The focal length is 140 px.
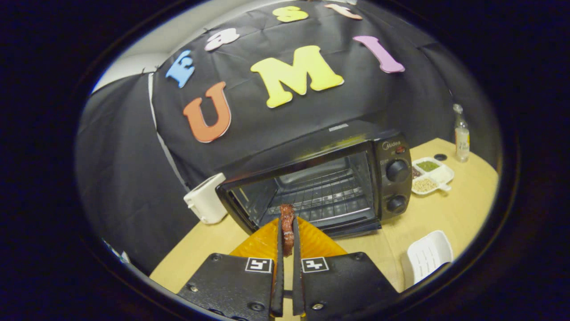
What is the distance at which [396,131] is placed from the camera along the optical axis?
0.498 ft

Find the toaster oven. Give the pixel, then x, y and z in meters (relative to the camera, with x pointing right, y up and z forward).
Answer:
[320,178], at (0.095, -0.053, 0.421)

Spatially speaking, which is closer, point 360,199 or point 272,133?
point 360,199

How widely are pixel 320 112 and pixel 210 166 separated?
63.7cm

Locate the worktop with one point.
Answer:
(445,214)

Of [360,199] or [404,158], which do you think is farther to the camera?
[360,199]

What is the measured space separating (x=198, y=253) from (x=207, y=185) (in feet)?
0.98

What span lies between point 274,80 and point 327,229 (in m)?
0.64

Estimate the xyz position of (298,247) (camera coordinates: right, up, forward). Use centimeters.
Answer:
(0.7, -6.8, 8.5)

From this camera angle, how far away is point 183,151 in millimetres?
700

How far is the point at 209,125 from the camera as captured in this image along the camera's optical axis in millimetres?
623

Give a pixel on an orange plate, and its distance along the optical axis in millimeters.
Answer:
[311,243], 91 millimeters

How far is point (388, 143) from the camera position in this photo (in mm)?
155

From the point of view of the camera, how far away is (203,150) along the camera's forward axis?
0.67 metres

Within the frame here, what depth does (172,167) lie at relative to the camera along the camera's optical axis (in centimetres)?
70.3

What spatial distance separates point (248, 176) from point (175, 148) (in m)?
0.83

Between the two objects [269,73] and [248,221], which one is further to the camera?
[269,73]

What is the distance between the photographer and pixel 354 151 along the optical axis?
17.5cm

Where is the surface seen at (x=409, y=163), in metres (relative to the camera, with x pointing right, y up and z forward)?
(0.173, -0.001, 0.151)

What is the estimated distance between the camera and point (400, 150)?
0.498 ft
